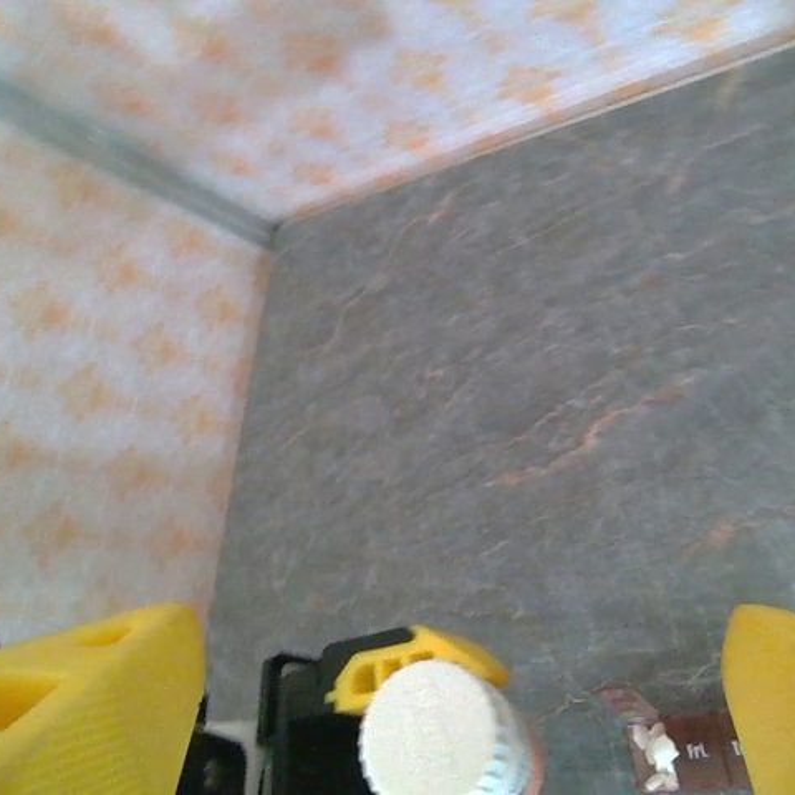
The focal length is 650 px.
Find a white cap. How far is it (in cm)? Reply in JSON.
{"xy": [443, 732], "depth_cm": 18.3}
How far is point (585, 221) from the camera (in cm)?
52.9
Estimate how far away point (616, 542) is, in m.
0.445
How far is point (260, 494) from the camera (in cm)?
70.2
